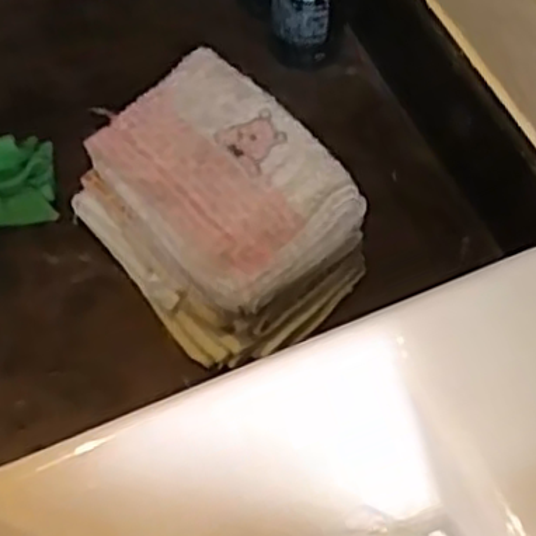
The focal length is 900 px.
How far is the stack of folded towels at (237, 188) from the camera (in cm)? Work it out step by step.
Opposite edges: (136, 99), (320, 326)
Physical size: about 20.4 cm
Size in the image = sqrt((320 - 136)^2 + (326 - 99)^2) = 292 px
Distance from the camera = focal length * physical size / size in the image = 900 * 20.4 / 292 = 62.9 cm
